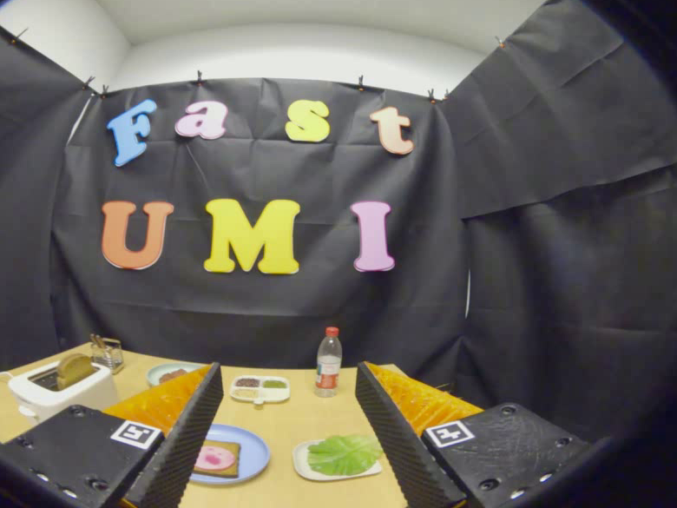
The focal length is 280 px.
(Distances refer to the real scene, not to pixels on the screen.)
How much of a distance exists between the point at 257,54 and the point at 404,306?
63.66 inches

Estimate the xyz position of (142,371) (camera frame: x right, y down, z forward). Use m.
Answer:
(-0.578, 0.429, 0.625)

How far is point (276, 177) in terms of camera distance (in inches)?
40.53

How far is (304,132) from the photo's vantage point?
1057mm

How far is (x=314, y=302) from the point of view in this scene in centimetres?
102.5

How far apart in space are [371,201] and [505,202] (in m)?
0.535

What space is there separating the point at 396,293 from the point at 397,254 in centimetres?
18.3

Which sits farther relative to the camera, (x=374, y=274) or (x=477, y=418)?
(x=374, y=274)

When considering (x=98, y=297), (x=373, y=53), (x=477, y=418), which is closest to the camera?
(x=477, y=418)

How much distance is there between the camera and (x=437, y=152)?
3.693ft

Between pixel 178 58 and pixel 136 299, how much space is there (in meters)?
1.497

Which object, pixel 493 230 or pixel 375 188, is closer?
pixel 493 230

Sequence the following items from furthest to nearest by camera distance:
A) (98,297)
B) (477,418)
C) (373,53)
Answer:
(373,53), (98,297), (477,418)

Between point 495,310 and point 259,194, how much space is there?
1038 millimetres

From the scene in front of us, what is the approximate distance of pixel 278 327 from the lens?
982mm

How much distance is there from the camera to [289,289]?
1.014 meters

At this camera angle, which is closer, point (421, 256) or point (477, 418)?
point (477, 418)

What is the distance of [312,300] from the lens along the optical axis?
102.4 centimetres

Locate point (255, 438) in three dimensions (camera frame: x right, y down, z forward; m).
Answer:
(-0.140, 0.414, 0.405)

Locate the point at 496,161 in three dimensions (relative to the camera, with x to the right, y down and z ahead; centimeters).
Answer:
(62.9, -39.2, 90.4)

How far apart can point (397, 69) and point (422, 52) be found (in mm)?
377

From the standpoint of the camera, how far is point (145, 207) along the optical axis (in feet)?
2.927

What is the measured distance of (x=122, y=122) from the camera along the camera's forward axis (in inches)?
33.70
